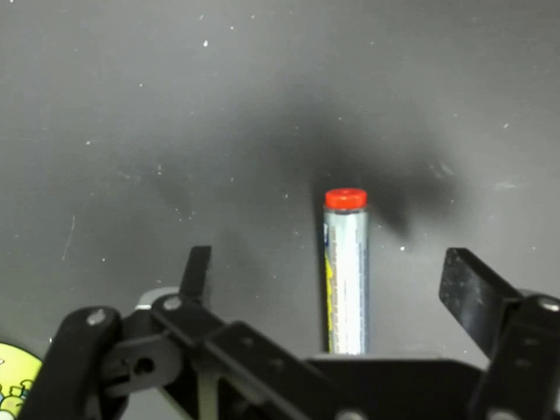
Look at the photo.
Check whether the spot at pixel 426,240 lies at a greater depth than the spot at pixel 235,371. Answer yes or no. Yes.
How far do you reckon the spot at pixel 235,371 is from the spot at pixel 192,136 in cm? About 12.7 centimeters.
Say the depth of the spot at pixel 382,74. Measure in cm. About 18.2 centimeters.
Check: the spot at pixel 287,279 nearer than 8 centimeters to camera? Answer yes or no. No.
Is the spot at pixel 375,296 out past 30 centimeters from the camera? Answer yes or no. No.
Range to the spot at pixel 357,176 in cm? About 19.3 centimeters.
At what distance from the camera does the spot at pixel 192,136 appear in cm? About 18.9 centimeters.
